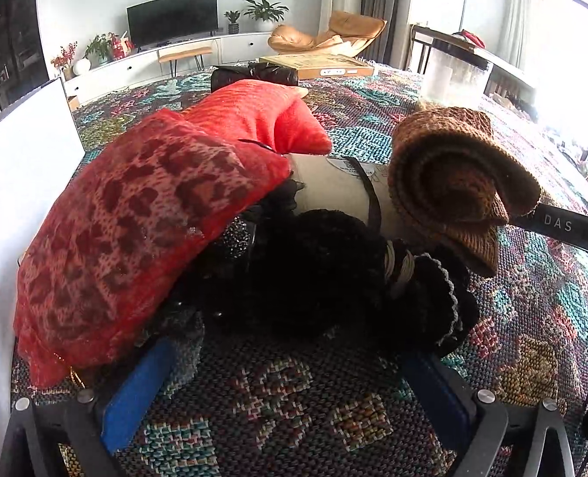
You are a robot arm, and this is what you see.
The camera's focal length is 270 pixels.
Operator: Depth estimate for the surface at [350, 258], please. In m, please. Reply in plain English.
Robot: It's about 0.094 m away.
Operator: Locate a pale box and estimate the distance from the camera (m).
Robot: [338, 188], 0.131 m
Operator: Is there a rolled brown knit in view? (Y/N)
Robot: Y.
